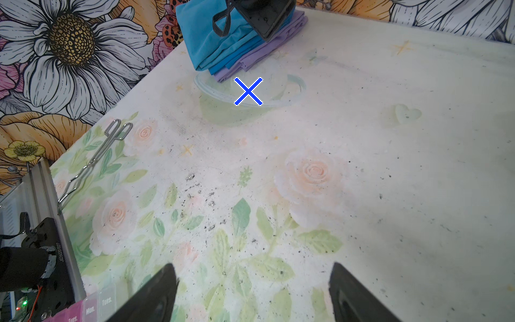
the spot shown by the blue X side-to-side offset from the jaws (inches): left: 0.2
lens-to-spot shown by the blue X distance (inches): 14.9
